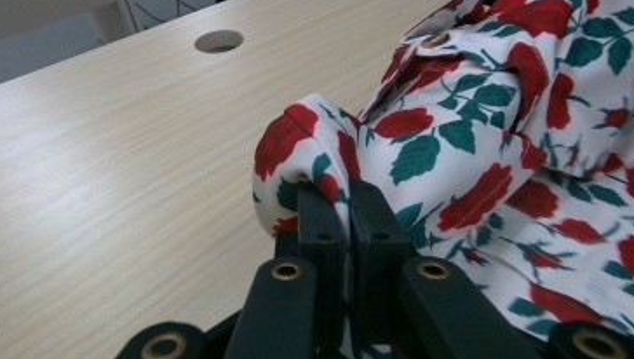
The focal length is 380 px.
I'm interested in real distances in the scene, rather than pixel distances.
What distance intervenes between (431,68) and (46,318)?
21.6cm

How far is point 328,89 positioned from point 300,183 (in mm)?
220

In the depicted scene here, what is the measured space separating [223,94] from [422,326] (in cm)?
28.2

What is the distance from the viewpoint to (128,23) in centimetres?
148.6

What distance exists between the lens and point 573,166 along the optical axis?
0.200 m

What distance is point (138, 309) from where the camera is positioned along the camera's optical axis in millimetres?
183

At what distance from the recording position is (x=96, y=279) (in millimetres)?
195

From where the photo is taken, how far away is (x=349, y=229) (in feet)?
0.291

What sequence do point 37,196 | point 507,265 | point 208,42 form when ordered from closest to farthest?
1. point 507,265
2. point 37,196
3. point 208,42

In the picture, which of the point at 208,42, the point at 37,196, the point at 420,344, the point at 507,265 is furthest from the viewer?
the point at 208,42

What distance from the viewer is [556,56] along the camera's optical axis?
0.541ft

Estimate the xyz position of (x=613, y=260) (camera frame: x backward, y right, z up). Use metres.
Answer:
(-0.191, 0.147, -0.040)

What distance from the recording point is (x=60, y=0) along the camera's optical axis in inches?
49.90

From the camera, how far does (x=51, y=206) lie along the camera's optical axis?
0.755ft

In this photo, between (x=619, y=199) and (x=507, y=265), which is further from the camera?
(x=619, y=199)

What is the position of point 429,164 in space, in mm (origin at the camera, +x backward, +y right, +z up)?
(-115, 34, 4)

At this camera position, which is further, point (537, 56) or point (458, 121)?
point (537, 56)

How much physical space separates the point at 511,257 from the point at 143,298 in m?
0.187

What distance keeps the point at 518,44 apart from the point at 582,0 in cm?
5.7

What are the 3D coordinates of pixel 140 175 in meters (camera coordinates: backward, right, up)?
(-0.248, -0.118, 0.003)

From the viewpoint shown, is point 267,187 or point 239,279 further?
point 239,279

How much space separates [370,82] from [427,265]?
26.7 centimetres

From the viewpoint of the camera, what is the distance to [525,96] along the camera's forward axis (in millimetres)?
145
